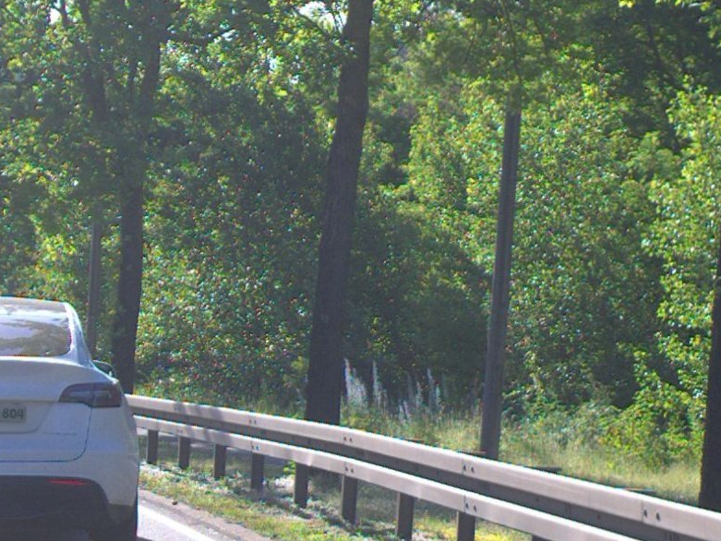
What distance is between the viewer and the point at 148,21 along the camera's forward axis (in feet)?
121

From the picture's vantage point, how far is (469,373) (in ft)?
164

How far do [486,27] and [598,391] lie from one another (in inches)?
613

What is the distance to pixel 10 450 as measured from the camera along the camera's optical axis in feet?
59.4

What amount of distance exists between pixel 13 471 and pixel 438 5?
10582mm

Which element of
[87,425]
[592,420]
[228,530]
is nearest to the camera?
[87,425]

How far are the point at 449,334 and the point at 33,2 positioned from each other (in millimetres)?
11802

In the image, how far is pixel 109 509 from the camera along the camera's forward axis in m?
18.3

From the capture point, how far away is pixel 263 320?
5555 cm

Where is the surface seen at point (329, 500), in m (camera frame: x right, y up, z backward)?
(-0.24, -1.75, -24.17)

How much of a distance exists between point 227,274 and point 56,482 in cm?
3914

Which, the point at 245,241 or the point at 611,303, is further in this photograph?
the point at 245,241

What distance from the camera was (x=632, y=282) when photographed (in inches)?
1740

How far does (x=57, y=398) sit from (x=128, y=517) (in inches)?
32.3

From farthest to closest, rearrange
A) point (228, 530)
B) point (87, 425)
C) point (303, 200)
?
point (303, 200), point (228, 530), point (87, 425)

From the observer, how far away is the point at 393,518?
72.5 ft

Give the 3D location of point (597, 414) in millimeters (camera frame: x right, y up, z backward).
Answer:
(2879, -1728, -38501)

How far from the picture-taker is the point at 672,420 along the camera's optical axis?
35.3 meters

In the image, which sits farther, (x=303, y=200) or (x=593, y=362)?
(x=303, y=200)

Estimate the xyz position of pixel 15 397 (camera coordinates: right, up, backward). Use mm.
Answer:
(-1989, -728, -18170)

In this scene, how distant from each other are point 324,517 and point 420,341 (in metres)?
31.8

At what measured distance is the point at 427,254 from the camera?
54.1m
